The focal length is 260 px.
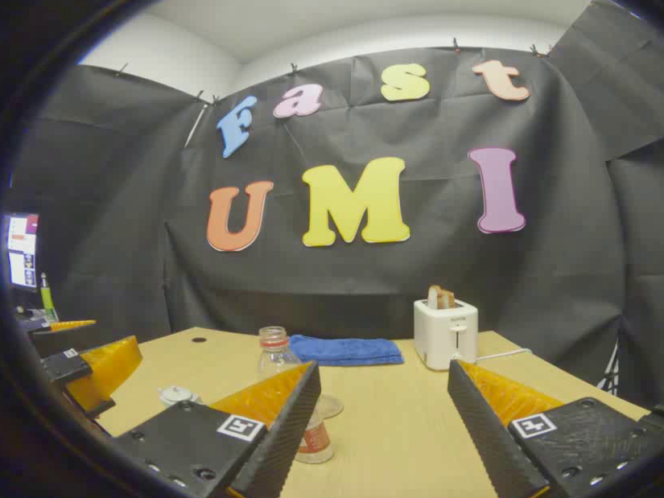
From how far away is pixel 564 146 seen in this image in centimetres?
58.0

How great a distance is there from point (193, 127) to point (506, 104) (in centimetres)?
163.9

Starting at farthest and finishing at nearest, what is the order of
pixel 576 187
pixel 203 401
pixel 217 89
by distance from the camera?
pixel 217 89 → pixel 576 187 → pixel 203 401

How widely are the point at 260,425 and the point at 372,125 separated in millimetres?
1042

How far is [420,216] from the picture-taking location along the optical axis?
763 mm

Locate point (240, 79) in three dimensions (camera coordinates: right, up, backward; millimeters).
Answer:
(-675, 1218, -1247)

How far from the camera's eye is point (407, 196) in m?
0.787

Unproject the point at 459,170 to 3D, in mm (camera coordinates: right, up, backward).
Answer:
(412, 301, -746)

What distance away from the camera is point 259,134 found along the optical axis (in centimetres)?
103.9

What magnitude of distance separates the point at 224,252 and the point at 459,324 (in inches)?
34.02

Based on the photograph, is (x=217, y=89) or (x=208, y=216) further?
(x=217, y=89)

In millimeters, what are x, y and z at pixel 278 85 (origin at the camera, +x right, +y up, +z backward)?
(-346, 975, -1103)

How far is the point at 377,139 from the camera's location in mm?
870

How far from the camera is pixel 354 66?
978 millimetres

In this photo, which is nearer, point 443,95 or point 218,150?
point 443,95

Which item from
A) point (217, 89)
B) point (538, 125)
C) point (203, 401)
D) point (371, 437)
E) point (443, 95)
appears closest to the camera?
point (371, 437)

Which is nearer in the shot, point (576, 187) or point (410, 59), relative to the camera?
point (576, 187)

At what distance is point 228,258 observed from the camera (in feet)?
3.111

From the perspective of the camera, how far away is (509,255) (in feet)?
2.158

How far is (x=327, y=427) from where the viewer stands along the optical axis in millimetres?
328

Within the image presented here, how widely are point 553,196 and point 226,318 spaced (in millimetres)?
1300

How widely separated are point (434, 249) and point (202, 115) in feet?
5.097

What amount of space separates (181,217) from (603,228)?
1727 mm
